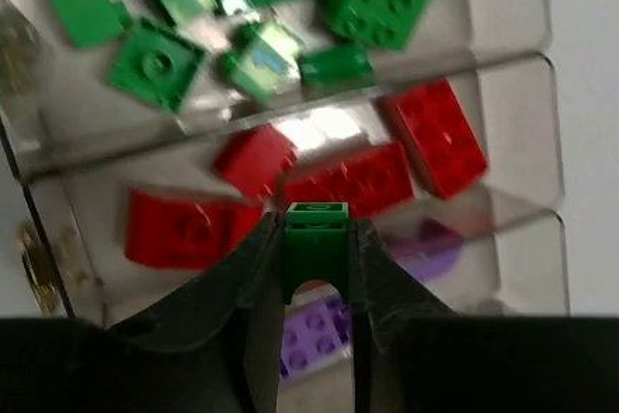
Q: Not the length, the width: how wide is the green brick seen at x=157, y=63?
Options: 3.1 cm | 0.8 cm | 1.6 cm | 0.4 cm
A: 3.1 cm
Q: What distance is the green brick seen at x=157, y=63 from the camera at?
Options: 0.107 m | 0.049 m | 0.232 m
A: 0.232 m
